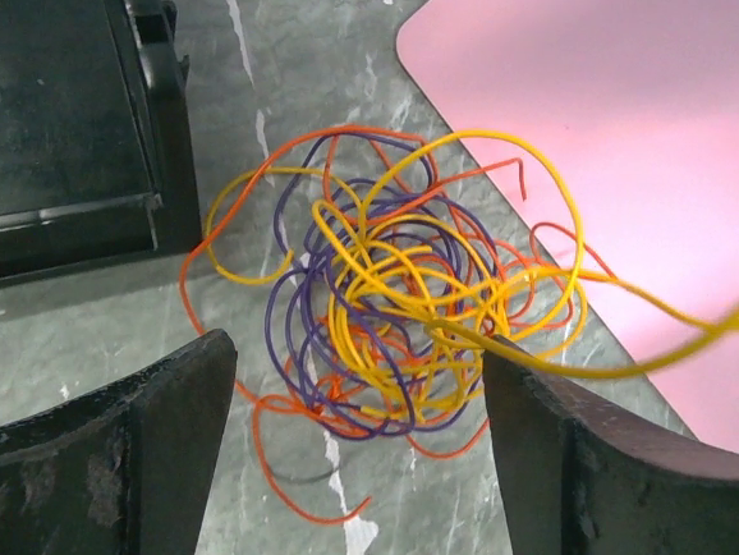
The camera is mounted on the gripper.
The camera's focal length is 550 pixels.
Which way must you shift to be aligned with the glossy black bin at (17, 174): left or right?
left
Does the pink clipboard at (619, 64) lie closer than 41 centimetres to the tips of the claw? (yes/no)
yes
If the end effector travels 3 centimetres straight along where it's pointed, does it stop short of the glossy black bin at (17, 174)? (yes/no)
yes
